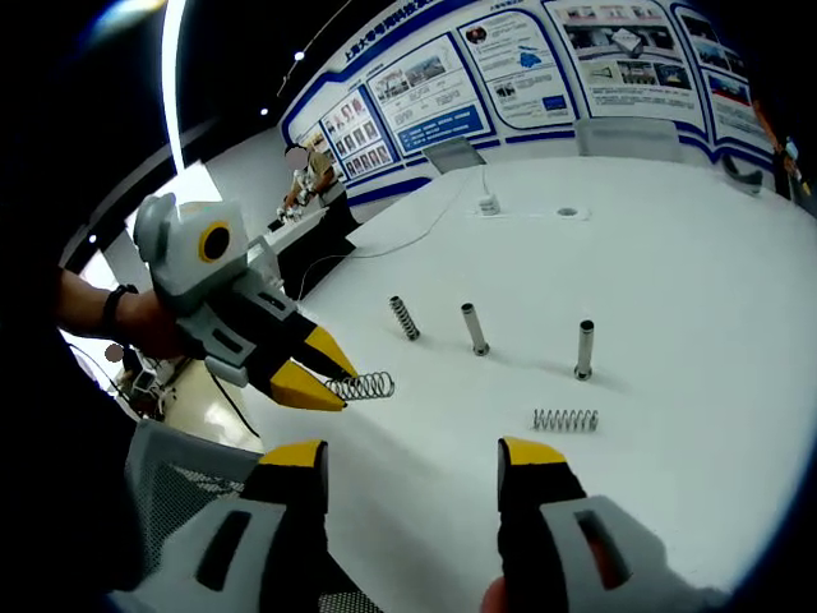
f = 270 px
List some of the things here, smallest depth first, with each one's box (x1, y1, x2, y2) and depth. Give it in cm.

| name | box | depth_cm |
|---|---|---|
| metal pin | [574, 321, 595, 381] | 18.6 |
| metal pin | [461, 303, 490, 356] | 25.8 |
| gray chair | [423, 137, 486, 174] | 151.1 |
| information poster board | [320, 88, 396, 180] | 269.9 |
| information poster board | [297, 124, 346, 180] | 316.8 |

